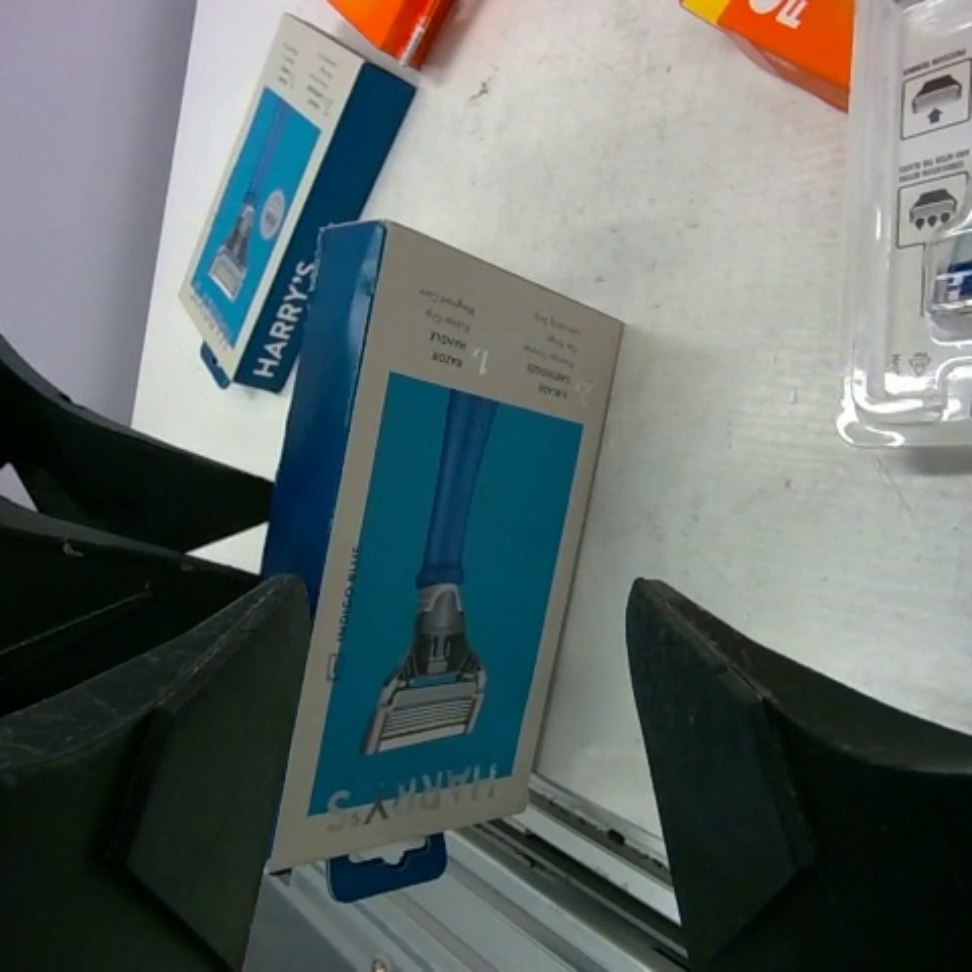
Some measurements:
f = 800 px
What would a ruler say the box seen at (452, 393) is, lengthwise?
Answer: About 0.191 m
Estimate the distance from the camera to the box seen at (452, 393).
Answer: About 0.251 m
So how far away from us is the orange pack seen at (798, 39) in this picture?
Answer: About 0.227 m
